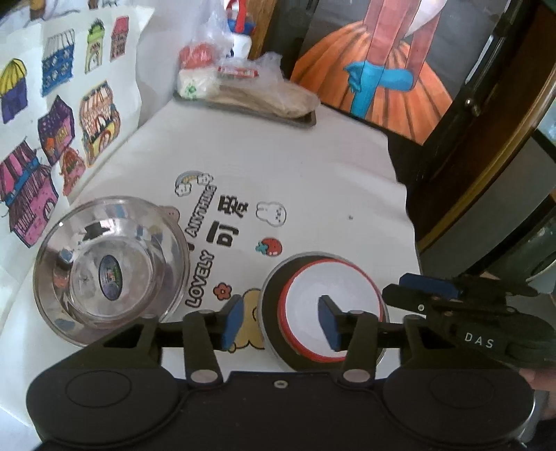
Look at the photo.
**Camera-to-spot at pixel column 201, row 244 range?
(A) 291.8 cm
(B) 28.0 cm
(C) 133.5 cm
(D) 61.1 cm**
(B)

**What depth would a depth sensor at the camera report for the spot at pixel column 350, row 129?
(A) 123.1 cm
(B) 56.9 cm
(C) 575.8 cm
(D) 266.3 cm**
(B)

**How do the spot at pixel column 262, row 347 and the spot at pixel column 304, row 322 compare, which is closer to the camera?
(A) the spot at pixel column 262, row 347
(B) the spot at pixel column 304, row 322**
(B)

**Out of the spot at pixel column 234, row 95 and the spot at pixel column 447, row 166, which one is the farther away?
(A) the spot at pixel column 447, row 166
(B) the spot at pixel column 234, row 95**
(A)

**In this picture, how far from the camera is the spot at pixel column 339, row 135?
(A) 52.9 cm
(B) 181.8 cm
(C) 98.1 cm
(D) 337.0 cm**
(A)

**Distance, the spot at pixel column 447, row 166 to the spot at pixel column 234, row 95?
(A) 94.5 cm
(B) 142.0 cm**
(A)

